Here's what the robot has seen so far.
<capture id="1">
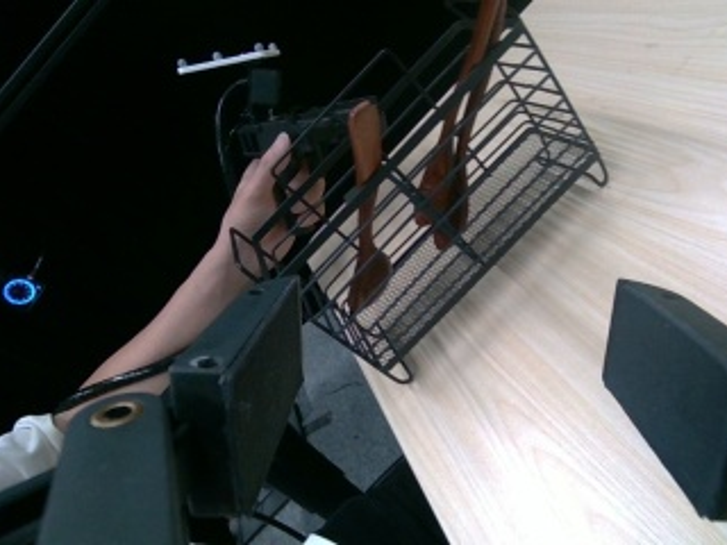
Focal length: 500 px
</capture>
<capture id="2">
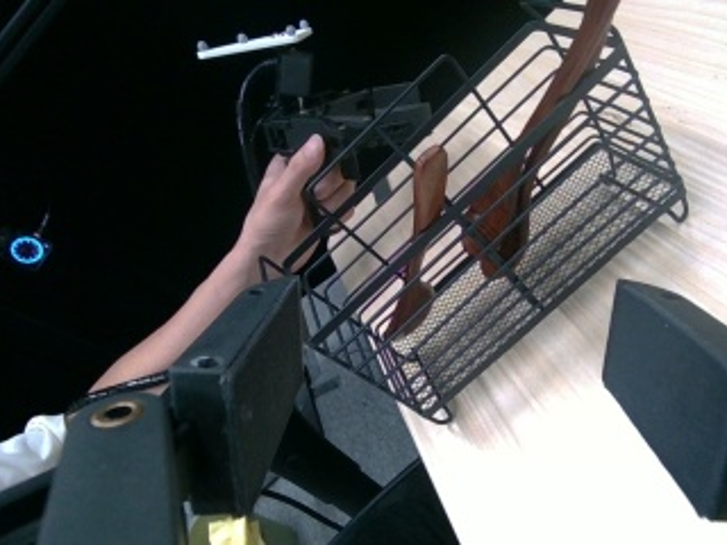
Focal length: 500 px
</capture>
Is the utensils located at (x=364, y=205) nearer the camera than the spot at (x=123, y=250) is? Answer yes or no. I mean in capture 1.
yes
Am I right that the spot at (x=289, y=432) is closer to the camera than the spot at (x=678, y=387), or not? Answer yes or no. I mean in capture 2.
no
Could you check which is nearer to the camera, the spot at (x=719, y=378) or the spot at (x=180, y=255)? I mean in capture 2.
the spot at (x=719, y=378)
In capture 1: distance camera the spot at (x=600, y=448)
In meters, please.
0.231m
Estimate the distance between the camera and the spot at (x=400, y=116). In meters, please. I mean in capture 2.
0.352m
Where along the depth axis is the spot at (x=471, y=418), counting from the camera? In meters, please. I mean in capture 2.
0.311m
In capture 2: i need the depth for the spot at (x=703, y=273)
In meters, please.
0.257m
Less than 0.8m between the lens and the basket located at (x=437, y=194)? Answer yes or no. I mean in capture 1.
yes
